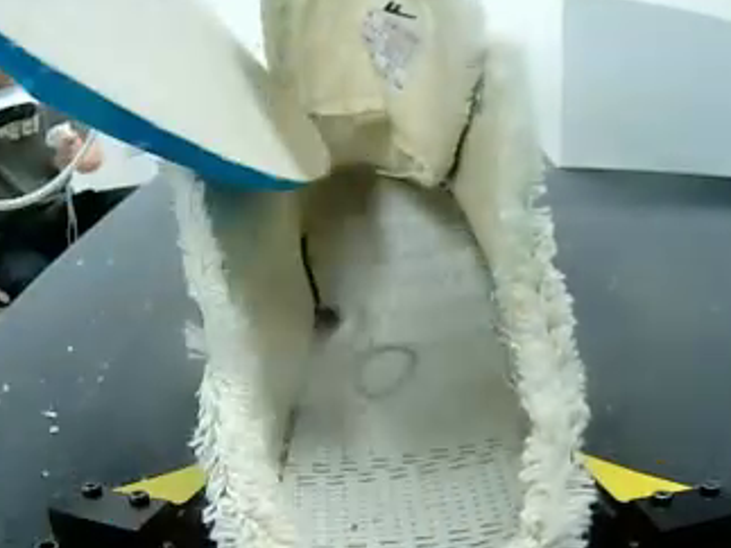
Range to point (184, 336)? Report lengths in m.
0.184 m

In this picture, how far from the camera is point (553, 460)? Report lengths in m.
0.071 m

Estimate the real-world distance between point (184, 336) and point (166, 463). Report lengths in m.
0.067 m

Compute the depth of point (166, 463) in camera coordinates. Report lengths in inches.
4.9 in

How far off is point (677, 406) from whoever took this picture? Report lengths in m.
0.124 m

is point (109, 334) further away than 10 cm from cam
Yes

